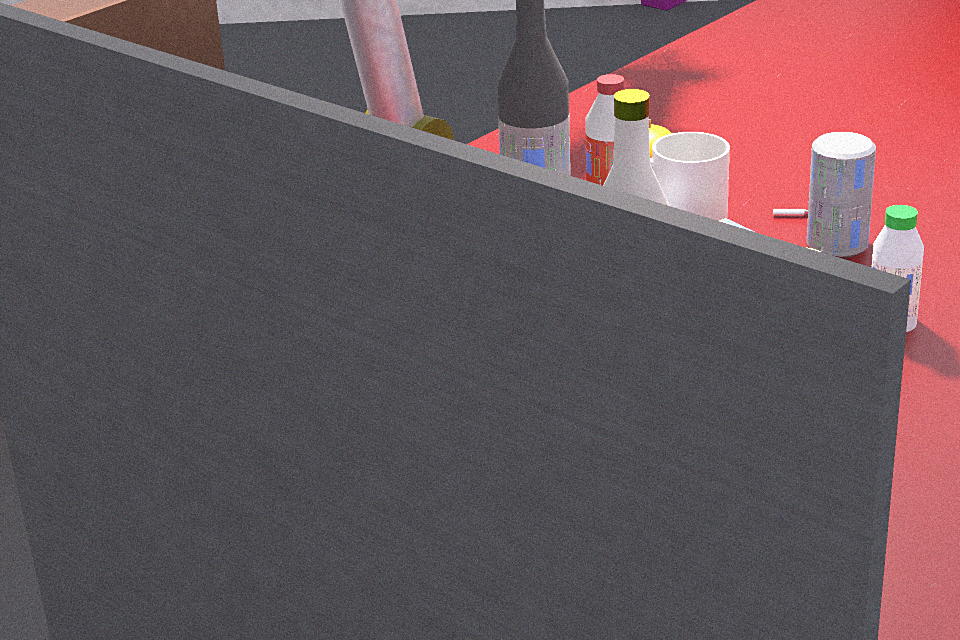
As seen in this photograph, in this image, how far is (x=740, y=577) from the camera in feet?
3.483

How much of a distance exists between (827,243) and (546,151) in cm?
31.6

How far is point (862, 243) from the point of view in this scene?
1781 millimetres

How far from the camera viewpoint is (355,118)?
3.760ft

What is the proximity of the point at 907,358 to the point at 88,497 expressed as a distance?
805 mm

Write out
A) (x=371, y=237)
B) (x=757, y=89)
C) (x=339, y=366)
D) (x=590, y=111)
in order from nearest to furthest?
(x=371, y=237)
(x=339, y=366)
(x=590, y=111)
(x=757, y=89)

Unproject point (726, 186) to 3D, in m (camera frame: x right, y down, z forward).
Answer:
(0.273, -0.148, 1.840)

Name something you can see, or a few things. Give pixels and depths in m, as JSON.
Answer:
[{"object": "mug", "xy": [693, 172], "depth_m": 1.807}]

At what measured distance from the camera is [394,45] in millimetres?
1745

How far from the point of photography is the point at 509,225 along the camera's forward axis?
1.073 m

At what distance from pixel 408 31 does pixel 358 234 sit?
367.7cm

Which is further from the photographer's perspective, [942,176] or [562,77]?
[942,176]

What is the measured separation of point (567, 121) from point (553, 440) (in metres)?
0.709

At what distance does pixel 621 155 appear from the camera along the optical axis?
142.9 cm

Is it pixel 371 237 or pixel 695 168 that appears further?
pixel 695 168

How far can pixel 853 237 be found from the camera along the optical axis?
1770 millimetres

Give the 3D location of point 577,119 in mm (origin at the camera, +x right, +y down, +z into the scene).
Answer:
(126, -260, 2154)

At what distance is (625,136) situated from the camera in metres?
1.419
